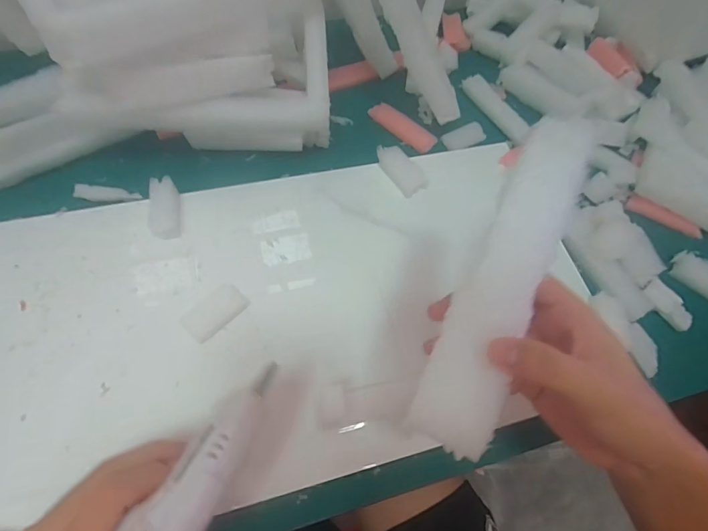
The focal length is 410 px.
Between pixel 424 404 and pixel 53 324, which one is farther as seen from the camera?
pixel 53 324

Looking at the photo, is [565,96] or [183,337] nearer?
[183,337]

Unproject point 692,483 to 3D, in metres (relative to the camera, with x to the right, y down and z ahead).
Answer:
(0.180, 0.116, 0.215)

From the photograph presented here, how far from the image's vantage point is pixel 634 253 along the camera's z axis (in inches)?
16.36

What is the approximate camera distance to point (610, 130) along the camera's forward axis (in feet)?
1.645

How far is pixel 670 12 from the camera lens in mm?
502

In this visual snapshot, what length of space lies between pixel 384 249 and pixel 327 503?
0.751ft

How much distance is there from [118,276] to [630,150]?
23.75 inches

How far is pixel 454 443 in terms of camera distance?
0.222 meters

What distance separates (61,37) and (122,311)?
8.59 inches

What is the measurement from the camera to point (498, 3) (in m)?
0.576

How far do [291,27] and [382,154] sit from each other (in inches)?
6.61

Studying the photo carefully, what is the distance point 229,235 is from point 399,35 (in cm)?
26.9

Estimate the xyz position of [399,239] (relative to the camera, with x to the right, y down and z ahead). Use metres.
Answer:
(0.047, -0.027, 0.415)

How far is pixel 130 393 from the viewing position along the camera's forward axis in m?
0.334

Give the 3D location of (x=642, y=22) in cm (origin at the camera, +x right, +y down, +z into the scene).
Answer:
(38.6, -32.5, 54.3)

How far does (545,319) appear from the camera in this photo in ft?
0.792

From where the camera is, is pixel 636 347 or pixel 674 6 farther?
pixel 674 6

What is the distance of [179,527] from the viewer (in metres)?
0.193

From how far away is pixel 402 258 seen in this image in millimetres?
400

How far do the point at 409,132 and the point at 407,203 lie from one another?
0.109m

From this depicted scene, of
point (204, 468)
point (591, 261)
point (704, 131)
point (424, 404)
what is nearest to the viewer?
point (204, 468)

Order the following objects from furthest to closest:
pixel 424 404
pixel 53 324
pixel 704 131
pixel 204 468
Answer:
pixel 704 131 → pixel 53 324 → pixel 424 404 → pixel 204 468
